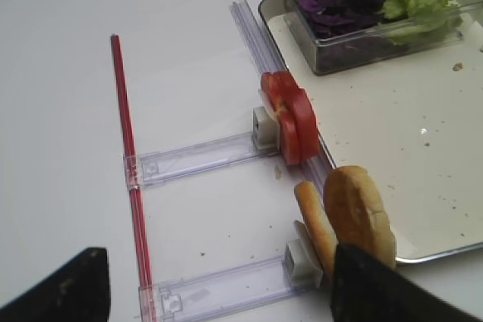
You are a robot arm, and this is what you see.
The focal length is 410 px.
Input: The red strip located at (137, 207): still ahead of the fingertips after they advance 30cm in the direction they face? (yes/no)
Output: no
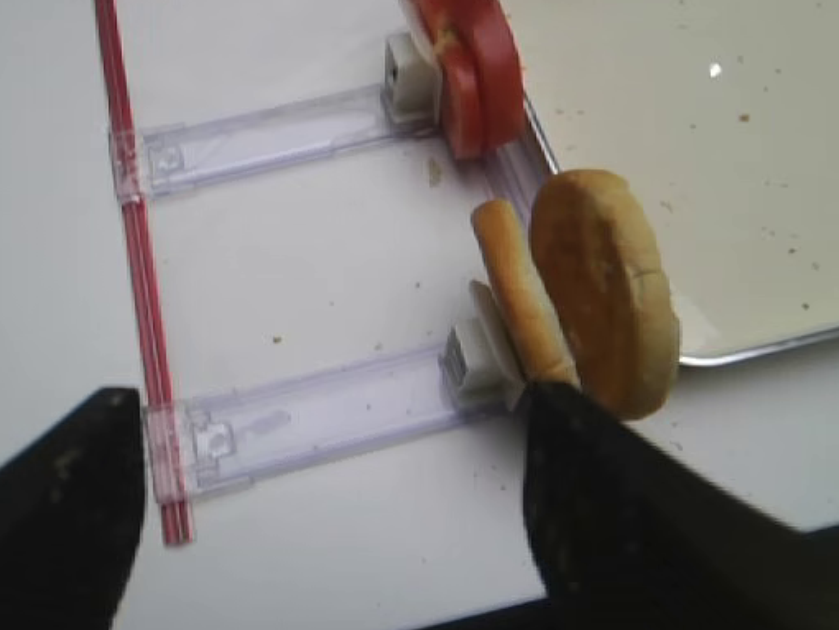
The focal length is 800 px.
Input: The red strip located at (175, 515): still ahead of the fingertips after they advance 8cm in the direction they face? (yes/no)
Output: yes
